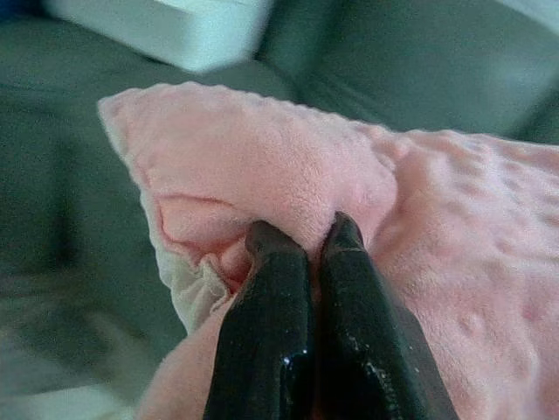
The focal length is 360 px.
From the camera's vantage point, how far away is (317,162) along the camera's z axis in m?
0.097

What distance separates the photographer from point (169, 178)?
0.399ft

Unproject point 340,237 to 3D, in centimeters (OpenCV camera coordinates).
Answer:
(1.3, 0.7, 8.2)

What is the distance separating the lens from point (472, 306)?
0.093 metres

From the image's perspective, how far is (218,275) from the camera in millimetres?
109

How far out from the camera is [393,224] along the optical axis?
12.0 cm

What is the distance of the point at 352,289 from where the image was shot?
0.066 metres

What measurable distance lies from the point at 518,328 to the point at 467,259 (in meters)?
0.022

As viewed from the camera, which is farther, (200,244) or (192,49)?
(192,49)

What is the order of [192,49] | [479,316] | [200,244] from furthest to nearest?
[192,49]
[200,244]
[479,316]

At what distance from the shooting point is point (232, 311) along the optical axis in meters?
0.065

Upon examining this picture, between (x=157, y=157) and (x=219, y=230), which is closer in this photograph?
(x=219, y=230)

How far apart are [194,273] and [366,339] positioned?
75 millimetres

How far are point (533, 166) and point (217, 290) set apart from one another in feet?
0.495

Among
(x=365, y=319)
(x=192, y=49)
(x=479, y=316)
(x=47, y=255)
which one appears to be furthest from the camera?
(x=47, y=255)

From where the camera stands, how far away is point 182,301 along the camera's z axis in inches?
4.75

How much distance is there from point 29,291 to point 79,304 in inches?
4.84

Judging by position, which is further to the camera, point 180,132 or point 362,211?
point 180,132

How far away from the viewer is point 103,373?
0.833 metres

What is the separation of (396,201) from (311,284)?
67 millimetres

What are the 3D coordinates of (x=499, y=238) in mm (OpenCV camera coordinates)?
(69, 10, 114)

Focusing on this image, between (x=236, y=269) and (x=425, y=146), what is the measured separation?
0.354 feet

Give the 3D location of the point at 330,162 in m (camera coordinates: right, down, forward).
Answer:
(0.013, -0.013, 0.102)
